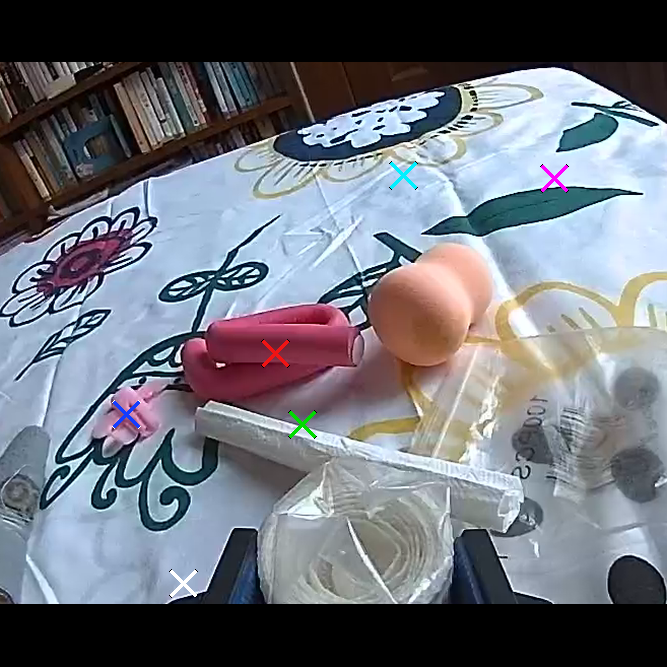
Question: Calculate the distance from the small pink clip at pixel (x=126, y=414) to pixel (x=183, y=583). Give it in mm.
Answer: 104mm

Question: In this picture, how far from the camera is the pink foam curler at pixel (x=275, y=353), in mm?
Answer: 243mm

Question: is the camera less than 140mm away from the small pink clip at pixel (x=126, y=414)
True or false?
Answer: false

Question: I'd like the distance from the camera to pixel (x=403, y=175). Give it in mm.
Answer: 392mm

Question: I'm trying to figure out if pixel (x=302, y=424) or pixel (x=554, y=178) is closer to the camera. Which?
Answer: pixel (x=302, y=424)

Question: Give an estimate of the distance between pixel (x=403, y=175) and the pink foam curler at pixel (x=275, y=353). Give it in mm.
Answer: 196mm

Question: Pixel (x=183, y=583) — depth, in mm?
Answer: 192mm

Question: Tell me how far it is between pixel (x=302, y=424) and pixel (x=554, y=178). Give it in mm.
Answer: 204mm

